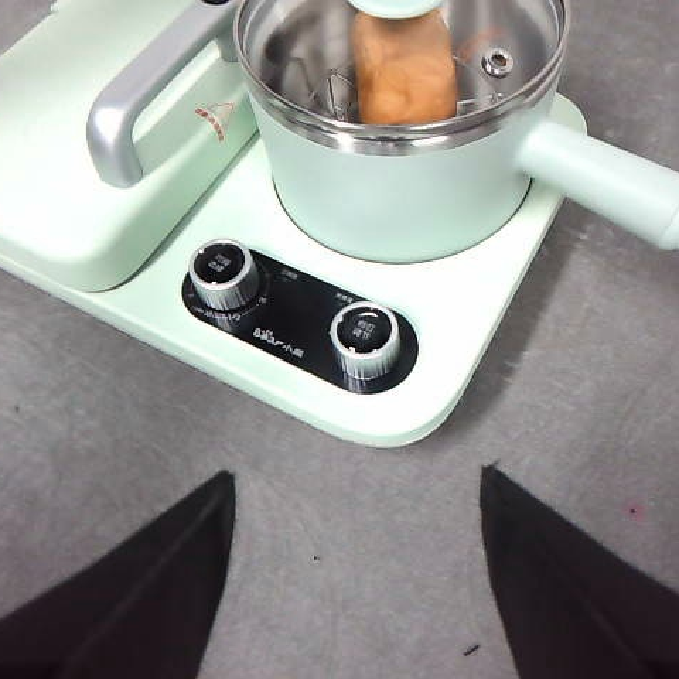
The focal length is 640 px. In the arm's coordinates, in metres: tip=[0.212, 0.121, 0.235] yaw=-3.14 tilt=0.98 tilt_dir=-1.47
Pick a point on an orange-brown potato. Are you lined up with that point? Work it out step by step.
Orange-brown potato: pixel (403, 55)
Where the gripper would land if lowered straight down: (412, 660)
Gap right in the picture ≈ 0.013 m
Gap up in the picture ≈ 0.235 m
Picture right, in the arm's axes = (cos(yaw), sin(yaw)) = (cos(-3.14), sin(-3.14)) = (-1.000, -0.002)
Picture up, in the arm's axes = (-sin(yaw), cos(yaw)) = (0.002, -1.000)
Move = gap right × picture right + gap up × picture up = 0.013 × (-1.000, -0.002) + 0.235 × (0.002, -1.000) = (-0.013, -0.235) m
New position = tip + move = (0.212, 0.121) + (-0.013, -0.235) = (0.199, -0.114) m
Distance to move = √((-0.013)² + (-0.235)²) = 0.235 m
Lined up (within 0.02 m)? 0.235 ≥ 0.02, so no
